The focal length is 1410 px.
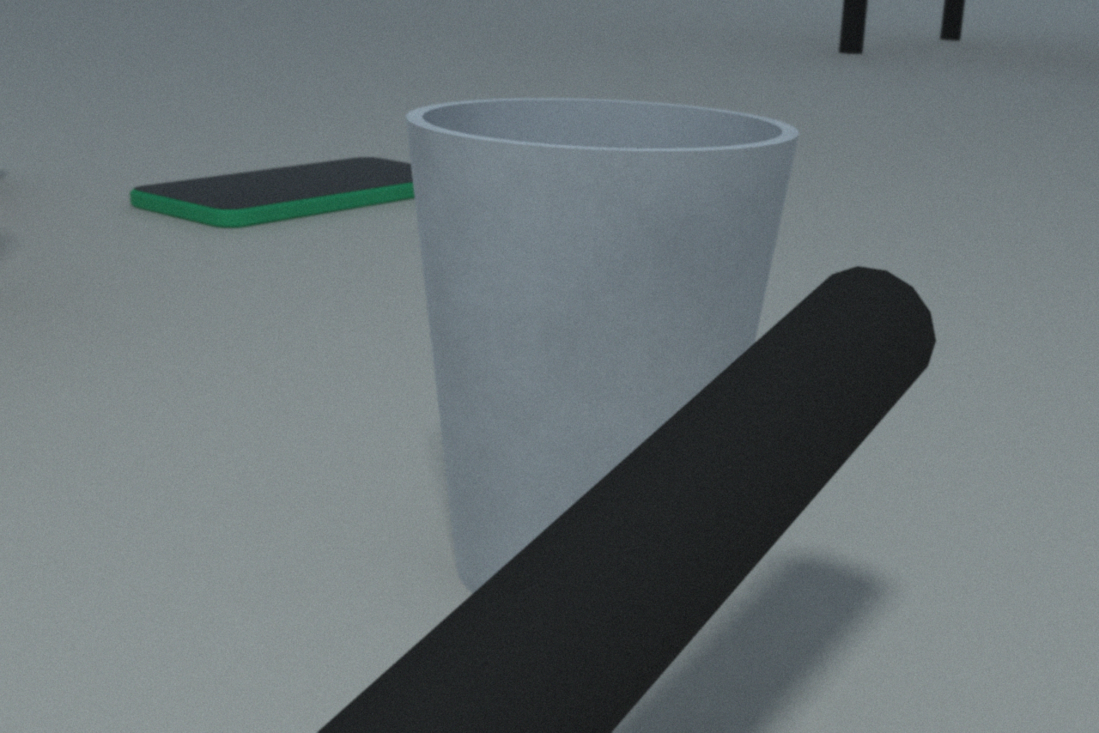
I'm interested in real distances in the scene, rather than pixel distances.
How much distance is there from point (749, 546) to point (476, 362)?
0.297ft

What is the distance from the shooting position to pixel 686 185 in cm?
23.5

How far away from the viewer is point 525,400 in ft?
0.82

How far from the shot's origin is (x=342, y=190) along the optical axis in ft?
2.13

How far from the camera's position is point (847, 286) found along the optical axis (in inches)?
8.69

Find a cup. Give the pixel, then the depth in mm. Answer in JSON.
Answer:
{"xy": [580, 288], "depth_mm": 240}

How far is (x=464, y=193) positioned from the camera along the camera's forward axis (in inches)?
9.55

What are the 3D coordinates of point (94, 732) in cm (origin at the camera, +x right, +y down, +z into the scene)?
(-7.3, 5.9, 22.6)

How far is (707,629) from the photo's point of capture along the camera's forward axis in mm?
268

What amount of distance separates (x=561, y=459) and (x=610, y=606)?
100 millimetres

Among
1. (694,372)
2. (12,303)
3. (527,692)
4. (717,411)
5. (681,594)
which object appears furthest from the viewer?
(12,303)

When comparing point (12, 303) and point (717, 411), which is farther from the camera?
point (12, 303)

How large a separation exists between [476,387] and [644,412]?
0.102 feet

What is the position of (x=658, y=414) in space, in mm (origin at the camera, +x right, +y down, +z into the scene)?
(19, 8, 252)

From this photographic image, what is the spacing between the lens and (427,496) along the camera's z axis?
325 millimetres

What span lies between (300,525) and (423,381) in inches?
4.19

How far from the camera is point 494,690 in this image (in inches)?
5.53

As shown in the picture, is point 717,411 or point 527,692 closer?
point 527,692
